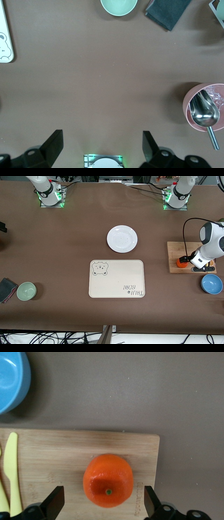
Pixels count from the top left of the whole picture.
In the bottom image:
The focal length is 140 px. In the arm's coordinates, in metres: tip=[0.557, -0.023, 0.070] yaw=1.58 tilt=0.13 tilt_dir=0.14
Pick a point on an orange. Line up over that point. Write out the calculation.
Orange: pixel (109, 480)
Where the gripper would land: (105, 484)
Gap right in the image ≈ 0.005 m
Gap up in the image ≈ 0.005 m
Image right, in the arm's axes = (cos(yaw), sin(yaw)) = (cos(1.58), sin(1.58)) = (-0.009, 1.000)
Image up, in the arm's axes = (-sin(yaw), cos(yaw)) = (-1.000, -0.009)
Move = gap right × image right + gap up × image up = 0.005 × (-0.009, 1.000) + 0.005 × (-1.000, -0.009) = (-0.005, 0.005) m
Target = tip + move = (0.557, -0.023) + (-0.005, 0.005) = (0.552, -0.018) m
Distance to move = √((-0.005)² + 0.005²) = 0.007 m
Lined up already (within 0.02 m)? 0.007 < 0.02, so yes
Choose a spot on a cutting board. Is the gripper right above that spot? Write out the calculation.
Cutting board: pixel (70, 453)
Where the gripper would land: (105, 484)
Gap right in the image ≈ -0.059 m
Gap up in the image ≈ 0.024 m
Image right, in the arm's axes = (cos(yaw), sin(yaw)) = (cos(1.58), sin(1.58)) = (-0.009, 1.000)
Image up, in the arm's axes = (-sin(yaw), cos(yaw)) = (-1.000, -0.009)
Move = gap right × image right + gap up × image up = -0.059 × (-0.009, 1.000) + 0.024 × (-1.000, -0.009) = (-0.023, -0.059) m
Target = tip + move = (0.557, -0.023) + (-0.023, -0.059) = (0.534, -0.082) m
Distance to move = √((-0.023)² + (-0.059)²) = 0.063 m
Lined up (within 0.02 m)? 0.063 ≥ 0.02, so no
